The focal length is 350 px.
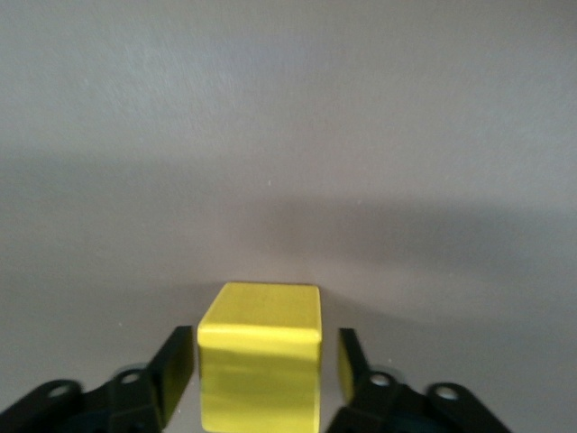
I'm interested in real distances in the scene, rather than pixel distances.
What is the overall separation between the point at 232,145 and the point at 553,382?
209 mm

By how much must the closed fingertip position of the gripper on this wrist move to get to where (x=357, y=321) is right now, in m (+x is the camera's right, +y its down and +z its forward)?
(0.046, -0.005, 0.020)

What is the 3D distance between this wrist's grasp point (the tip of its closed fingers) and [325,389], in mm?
55

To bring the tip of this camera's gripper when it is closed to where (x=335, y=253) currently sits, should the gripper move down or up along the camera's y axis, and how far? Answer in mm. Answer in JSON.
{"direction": "up", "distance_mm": 41}

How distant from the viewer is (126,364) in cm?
19.6

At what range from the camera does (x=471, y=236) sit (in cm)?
17.2

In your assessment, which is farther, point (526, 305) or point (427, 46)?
point (526, 305)

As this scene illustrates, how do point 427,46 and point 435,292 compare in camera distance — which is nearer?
point 427,46

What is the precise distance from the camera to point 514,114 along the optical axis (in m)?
0.160

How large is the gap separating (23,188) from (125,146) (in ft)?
0.199

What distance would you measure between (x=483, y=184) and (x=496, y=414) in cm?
12.8

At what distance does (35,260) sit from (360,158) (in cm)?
18.0

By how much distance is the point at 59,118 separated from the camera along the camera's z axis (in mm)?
172

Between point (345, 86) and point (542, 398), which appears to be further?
point (542, 398)

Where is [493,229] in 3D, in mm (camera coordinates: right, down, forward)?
(100, 6, 171)

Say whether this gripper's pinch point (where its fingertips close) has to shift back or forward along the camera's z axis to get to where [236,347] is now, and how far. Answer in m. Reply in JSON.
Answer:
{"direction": "back", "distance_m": 0.029}

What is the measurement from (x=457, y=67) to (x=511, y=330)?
13.5 cm

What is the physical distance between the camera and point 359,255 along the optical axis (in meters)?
0.177

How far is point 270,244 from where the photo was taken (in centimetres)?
17.8

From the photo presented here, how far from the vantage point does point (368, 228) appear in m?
0.174

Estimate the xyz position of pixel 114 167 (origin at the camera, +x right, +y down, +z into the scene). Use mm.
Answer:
(-89, -25, 175)

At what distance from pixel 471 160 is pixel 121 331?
203mm

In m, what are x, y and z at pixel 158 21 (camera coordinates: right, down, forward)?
(-0.062, -0.091, 0.161)

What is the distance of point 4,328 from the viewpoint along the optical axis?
7.70 inches

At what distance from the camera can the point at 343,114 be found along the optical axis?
0.539 ft
